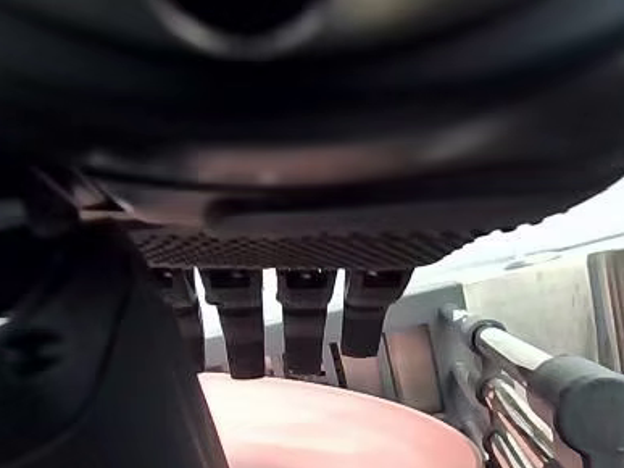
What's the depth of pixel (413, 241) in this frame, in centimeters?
roughly 7.8cm
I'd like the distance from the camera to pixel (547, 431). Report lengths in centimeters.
roughly 12.1cm
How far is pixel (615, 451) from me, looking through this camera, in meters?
roughly 0.096m
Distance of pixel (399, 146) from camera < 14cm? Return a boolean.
true
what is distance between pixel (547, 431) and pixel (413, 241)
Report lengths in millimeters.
roughly 79mm
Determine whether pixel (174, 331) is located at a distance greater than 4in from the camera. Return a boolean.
false
